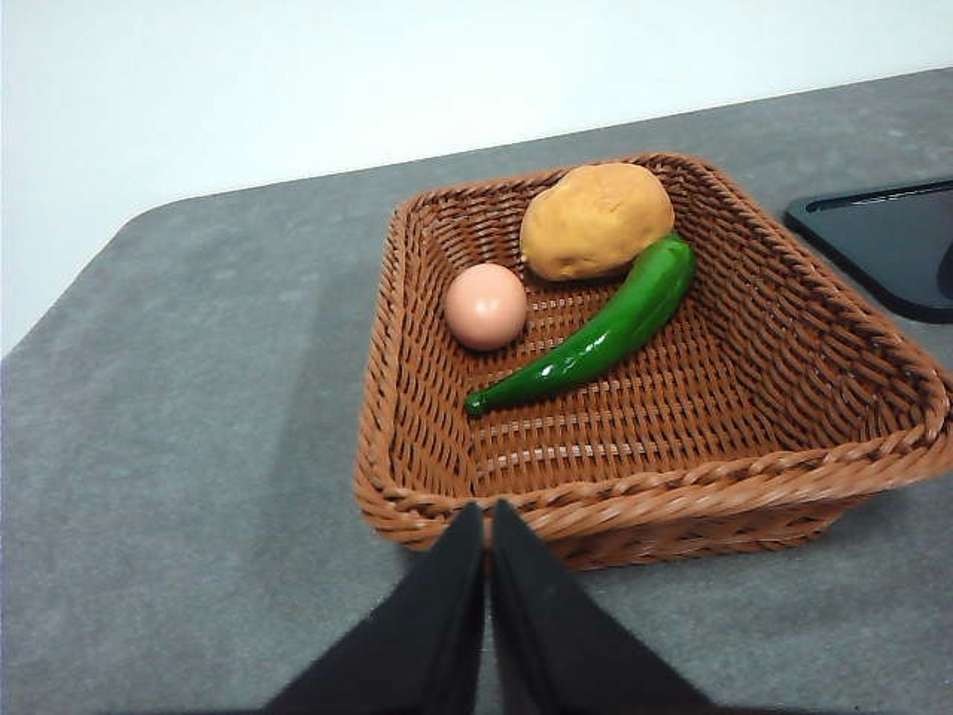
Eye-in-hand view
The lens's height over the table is 21 centimeters.
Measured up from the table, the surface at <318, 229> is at 0 centimeters.
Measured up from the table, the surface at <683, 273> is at 4 centimeters.
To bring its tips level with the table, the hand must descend 12 centimeters.
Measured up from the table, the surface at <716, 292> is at 3 centimeters.
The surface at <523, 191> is 6 centimeters above the table.
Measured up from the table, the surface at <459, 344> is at 2 centimeters.
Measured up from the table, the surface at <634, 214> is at 6 centimeters.
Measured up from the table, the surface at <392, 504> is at 6 centimeters.
